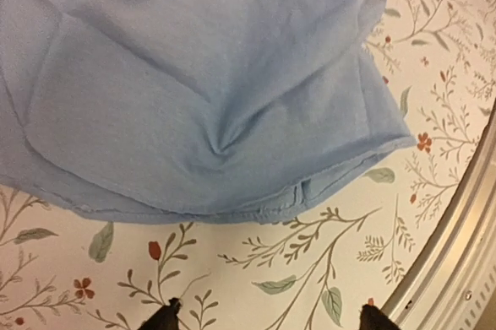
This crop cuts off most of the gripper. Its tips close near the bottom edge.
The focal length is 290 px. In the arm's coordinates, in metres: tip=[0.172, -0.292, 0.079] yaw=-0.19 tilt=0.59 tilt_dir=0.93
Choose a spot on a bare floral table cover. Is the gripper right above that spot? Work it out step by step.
Bare floral table cover: pixel (271, 315)
Going straight down, the gripper lands at: (233, 271)
Error right in the picture ≈ 0.024 m
Error up in the picture ≈ -0.031 m
Picture right, in the arm's axes = (cos(yaw), sin(yaw)) = (cos(-0.19), sin(-0.19)) = (0.982, -0.189)
Picture up, in the arm's axes = (-sin(yaw), cos(yaw)) = (0.189, 0.982)
Move = error right × picture right + error up × picture up = 0.024 × (0.982, -0.189) + (-0.031) × (0.189, 0.982) = (0.018, -0.035) m
Goal = tip + move = (0.172, -0.292) + (0.018, -0.035) = (0.190, -0.327) m
Distance to move = √(0.018² + (-0.035)²) = 0.039 m
Lined up (within 0.02 m)? 0.039 ≥ 0.02, so no
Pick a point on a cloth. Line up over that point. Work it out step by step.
Cloth: pixel (164, 99)
Going straight down, the gripper lands at: (233, 271)
Error right in the picture ≈ -0.044 m
Error up in the picture ≈ 0.105 m
Picture right, in the arm's axes = (cos(yaw), sin(yaw)) = (cos(-0.19), sin(-0.19)) = (0.982, -0.189)
Picture up, in the arm's axes = (-sin(yaw), cos(yaw)) = (0.189, 0.982)
Move = error right × picture right + error up × picture up = -0.044 × (0.982, -0.189) + 0.105 × (0.189, 0.982) = (-0.023, 0.111) m
Goal = tip + move = (0.172, -0.292) + (-0.023, 0.111) = (0.149, -0.181) m
Distance to move = √((-0.023)² + 0.111²) = 0.113 m
Lined up already (within 0.02 m)? 0.113 ≥ 0.02, so no
